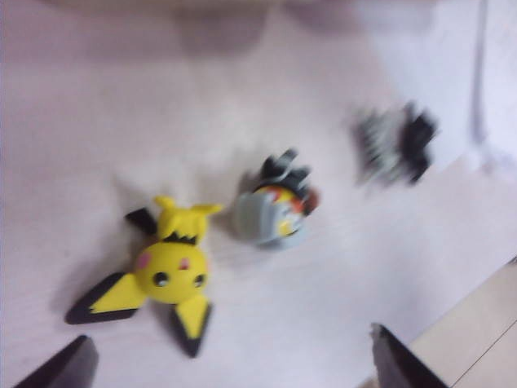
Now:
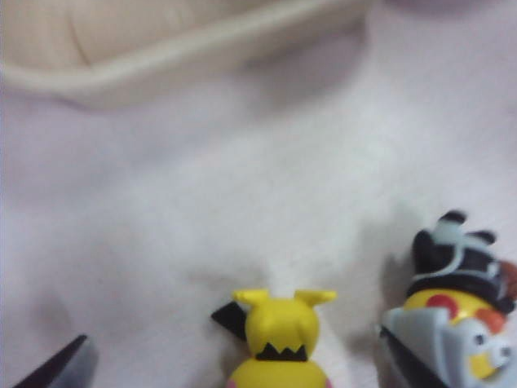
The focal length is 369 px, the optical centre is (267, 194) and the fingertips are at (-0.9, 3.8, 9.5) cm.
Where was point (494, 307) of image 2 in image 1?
[298, 203]
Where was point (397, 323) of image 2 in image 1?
[244, 202]
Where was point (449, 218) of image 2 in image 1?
[287, 155]
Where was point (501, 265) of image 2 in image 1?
[309, 186]
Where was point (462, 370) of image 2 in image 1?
[273, 227]
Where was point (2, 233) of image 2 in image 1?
out of view
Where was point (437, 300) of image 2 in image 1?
[269, 191]
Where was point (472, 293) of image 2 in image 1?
[288, 190]
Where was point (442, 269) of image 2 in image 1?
[276, 177]
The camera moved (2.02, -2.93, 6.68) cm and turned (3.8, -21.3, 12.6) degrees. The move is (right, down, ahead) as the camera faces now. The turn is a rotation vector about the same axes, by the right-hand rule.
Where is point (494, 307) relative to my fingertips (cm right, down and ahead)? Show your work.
Same point in image 1: (298, 203)
Lens distortion: small
Without the rotation = (298, 203) rotated by (-3.8, 21.3, -12.6) degrees = (451, 206)
Parallax in y = 206 - 307 = -101 px
Pixels from centre = 206 - 194 = 12 px
Depth = (focal length × move down - pixels from centre × move ahead) / parallax = (369 × (-2.93) - 12 × 6.68) / (-101) = (-1081.17 - 80.16) / (-101) = -1161.33 / (-101) = 11.5 cm
Right of the camera = (x - centre x) × depth / focal length = (494 - 267) × 11.5 / 369 = 7.1 cm
Down from the camera = (y - centre y) × depth / focal length = (307 - 194) × 11.5 / 369 = 3.5 cm
Offset = (right, down, depth) - fingertips = (7.1, 3.5, 11.5) - (-0.9, 3.8, 9.5) = (8.0, -0.3, 2.0) cm
Between the fingers? no
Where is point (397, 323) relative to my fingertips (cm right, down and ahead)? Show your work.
Same point in image 1: (244, 202)
Lens distortion: small
Without the rotation = (244, 202) rotated by (-3.8, 21.3, -12.6) degrees = (389, 217)
Parallax in y = 217 - 323 = -106 px
Pixels from centre = 217 - 194 = 23 px
Depth = (focal length × move down - pixels from centre × move ahead) / parallax = (369 × (-2.93) - 23 × 6.68) / (-106) = (-1081.17 - 153.64) / (-106) = -1234.81 / (-106) = 11.6 cm
Right of the camera = (x - centre x) × depth / focal length = (397 - 267) × 11.6 / 369 = 4.1 cm
Down from the camera = (y - centre y) × depth / focal length = (323 - 194) × 11.6 / 369 = 4.1 cm
Offset = (right, down, depth) - fingertips = (4.1, 4.1, 11.6) - (-0.9, 3.8, 9.5) = (5.0, 0.3, 2.1) cm
Between the fingers? no
